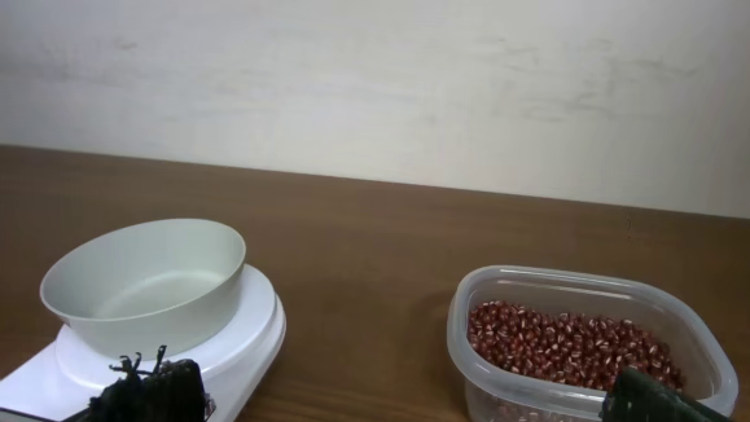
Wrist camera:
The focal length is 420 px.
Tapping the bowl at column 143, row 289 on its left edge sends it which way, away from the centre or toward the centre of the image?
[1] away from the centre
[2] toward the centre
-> 2
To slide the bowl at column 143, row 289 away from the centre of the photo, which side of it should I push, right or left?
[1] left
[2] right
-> 2
